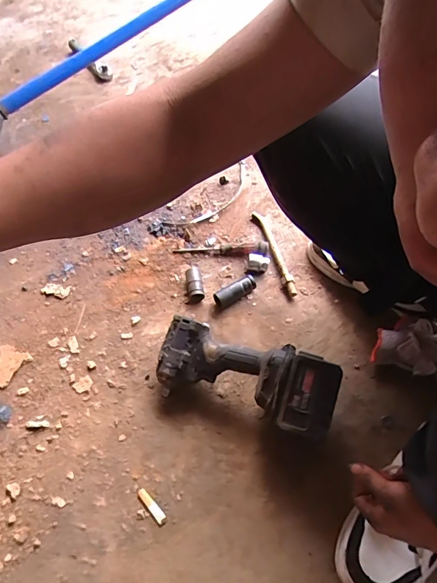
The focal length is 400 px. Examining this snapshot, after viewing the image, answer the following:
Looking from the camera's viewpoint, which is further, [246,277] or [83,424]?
[246,277]

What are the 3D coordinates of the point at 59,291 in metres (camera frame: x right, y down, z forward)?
(-0.302, 0.000, 0.757)

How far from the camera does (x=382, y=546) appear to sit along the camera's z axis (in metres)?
0.478

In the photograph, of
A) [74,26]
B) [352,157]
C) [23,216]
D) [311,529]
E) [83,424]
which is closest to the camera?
[23,216]

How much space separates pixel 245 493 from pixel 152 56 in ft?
3.857

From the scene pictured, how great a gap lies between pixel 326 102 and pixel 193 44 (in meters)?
1.071

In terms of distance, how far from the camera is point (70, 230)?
335mm

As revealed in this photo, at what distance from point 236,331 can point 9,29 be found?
1287mm

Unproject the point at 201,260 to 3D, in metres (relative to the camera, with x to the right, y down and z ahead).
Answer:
(-0.033, -0.061, 0.790)

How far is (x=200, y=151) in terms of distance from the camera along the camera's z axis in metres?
0.331

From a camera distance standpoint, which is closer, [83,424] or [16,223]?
[16,223]

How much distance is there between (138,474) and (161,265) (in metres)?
0.377

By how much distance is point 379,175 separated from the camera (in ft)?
1.379

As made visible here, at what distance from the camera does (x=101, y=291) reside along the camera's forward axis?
2.477ft

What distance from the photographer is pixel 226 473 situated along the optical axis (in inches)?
22.65

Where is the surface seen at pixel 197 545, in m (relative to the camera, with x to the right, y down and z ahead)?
(-0.027, 0.335, 0.525)

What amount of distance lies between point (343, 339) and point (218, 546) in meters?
0.370

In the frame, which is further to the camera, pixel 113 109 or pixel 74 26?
pixel 74 26

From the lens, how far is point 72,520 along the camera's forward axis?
54.5 cm

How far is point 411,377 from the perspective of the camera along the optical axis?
0.634 meters

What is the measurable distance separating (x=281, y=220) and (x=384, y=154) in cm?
43.2

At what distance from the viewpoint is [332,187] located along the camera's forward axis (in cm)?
44.4

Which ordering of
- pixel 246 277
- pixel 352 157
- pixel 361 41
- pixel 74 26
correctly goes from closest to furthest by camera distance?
1. pixel 361 41
2. pixel 352 157
3. pixel 246 277
4. pixel 74 26
